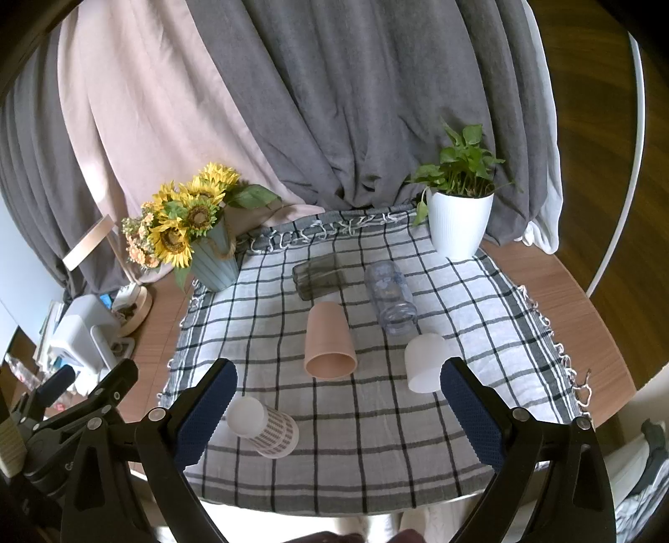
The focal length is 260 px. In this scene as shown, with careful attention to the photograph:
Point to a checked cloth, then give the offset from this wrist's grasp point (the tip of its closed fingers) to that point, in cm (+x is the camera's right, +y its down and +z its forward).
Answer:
[364, 418], offset (3.6, 14.6, 19.2)

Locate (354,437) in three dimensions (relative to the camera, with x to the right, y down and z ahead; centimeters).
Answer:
(2.3, 20.3, 30.2)

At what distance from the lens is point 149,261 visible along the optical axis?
0.392 m

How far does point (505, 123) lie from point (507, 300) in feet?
1.147

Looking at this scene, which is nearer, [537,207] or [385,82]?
[385,82]

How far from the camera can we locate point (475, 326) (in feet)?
1.267

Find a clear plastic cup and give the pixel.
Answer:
[391,297]

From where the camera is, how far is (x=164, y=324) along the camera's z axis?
53.5 cm

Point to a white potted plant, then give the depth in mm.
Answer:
[460, 222], 434 mm

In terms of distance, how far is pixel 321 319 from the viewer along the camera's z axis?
0.384 m

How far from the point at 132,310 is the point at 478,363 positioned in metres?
0.816

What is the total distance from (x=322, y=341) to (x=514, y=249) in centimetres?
49.8

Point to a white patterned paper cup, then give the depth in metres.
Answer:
(264, 426), 0.252 metres

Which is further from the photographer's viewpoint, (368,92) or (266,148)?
(266,148)

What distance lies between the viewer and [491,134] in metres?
0.388

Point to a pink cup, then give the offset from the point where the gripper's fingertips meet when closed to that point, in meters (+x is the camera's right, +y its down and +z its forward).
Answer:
[329,341], offset (-0.012, 0.039, 0.218)

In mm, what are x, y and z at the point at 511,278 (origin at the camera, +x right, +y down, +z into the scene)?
(365, -16, 449)

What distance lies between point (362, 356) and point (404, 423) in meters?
0.128

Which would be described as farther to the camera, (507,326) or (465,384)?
(507,326)

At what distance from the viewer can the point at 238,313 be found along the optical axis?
510mm

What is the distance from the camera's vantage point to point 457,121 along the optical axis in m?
0.404

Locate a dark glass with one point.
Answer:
(320, 278)

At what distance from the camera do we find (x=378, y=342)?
40.8cm
